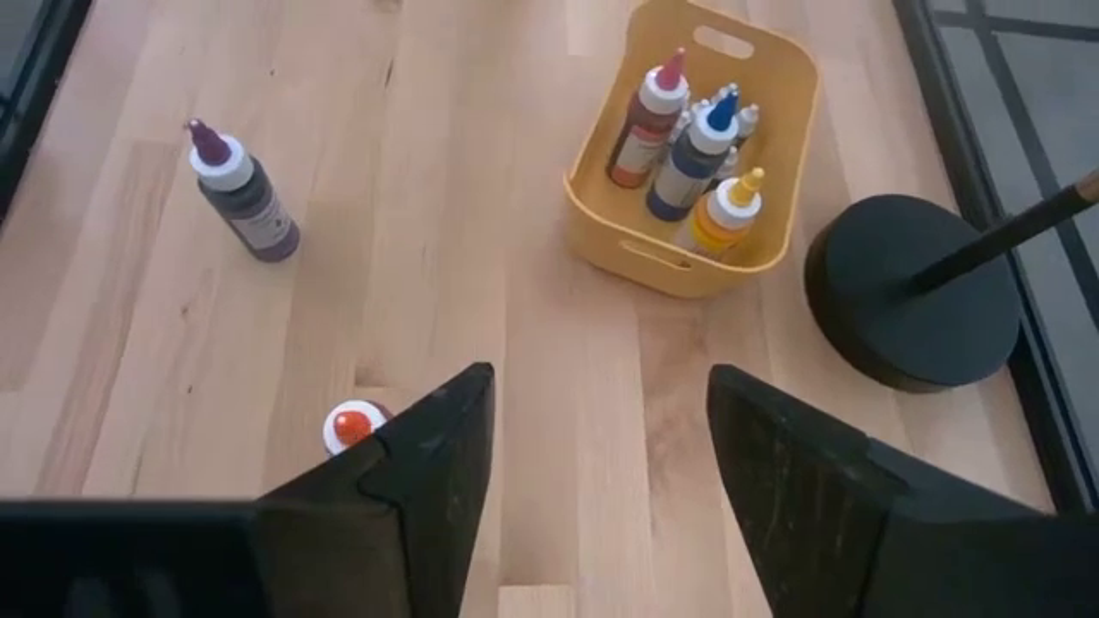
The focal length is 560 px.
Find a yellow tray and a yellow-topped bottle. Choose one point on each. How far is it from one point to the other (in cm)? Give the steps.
Yellow tray: at (620, 237), depth ~ 33.9 cm
Yellow-topped bottle: at (715, 229), depth ~ 33.4 cm
Offset across the image ~ 5.6 cm
Depth offset = 33.9 - 33.4 = 0.5 cm
Distance = sqrt(offset across the image**2 + depth offset**2) = sqrt(5.6**2 + 0.5**2) = 5.6 cm
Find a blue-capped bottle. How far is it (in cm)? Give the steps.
Pixel: (699, 151)
Opposite edges: (677, 142), (716, 167)
Size in the image = sqrt((716 - 677)**2 + (167 - 142)**2) = 46 px
Physical size ~ 3.0 cm
Distance = focal length * physical size / size in the image = 560 * 3.0 / 46 = 36.5 cm
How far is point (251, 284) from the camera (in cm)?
36.6
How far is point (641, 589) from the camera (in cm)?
32.7
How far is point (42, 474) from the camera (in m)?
0.310
